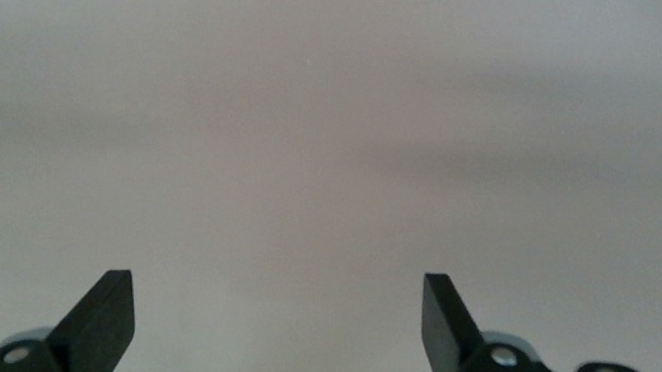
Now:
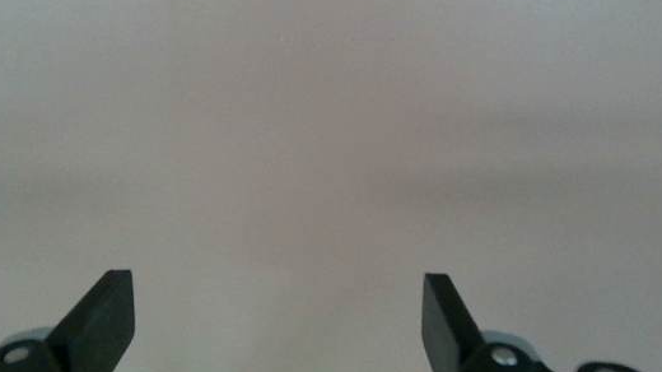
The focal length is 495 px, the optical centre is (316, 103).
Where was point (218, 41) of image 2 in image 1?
[239, 58]
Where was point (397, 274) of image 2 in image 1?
[410, 308]
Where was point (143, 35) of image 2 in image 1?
[158, 46]
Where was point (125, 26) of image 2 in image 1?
[139, 35]
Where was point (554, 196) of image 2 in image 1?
[582, 242]
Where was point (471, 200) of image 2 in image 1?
[495, 240]
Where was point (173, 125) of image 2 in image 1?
[186, 143]
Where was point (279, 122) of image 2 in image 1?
[299, 148]
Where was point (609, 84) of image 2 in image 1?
[656, 132]
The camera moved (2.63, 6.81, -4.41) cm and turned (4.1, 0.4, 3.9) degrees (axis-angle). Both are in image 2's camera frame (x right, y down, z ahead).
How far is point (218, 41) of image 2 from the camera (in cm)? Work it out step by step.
In image 1: (239, 58)
Lens distortion: small
Corrected for the turn = (239, 58) rotated by (-4.1, -0.4, -3.9) degrees = (234, 99)
Parallax in y = 99 − 41 = 58 px
Pixels from centre = 99 − 103 = -4 px
Depth = (focal length × move down − pixels from centre × move ahead) ÷ parallax = (495 × 6.81 − (-4) × (-4.41)) ÷ 58 = (3370.95 − 17.64) ÷ 58 = 3353.31 ÷ 58 = 57.8 cm
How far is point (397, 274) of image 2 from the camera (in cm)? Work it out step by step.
In image 1: (410, 308)
Lens distortion: small
Corrected for the turn = (410, 308) rotated by (-4.1, -0.4, -3.9) degrees = (425, 343)
Parallax in y = 343 − 274 = 69 px
Pixels from centre = 343 − 103 = 240 px
Depth = (focal length × move down − pixels from centre × move ahead) ÷ parallax = (495 × 6.81 − 240 × (-4.41)) ÷ 69 = (3370.95 − (-1058.4)) ÷ 69 = 4429.35 ÷ 69 = 64.2 cm
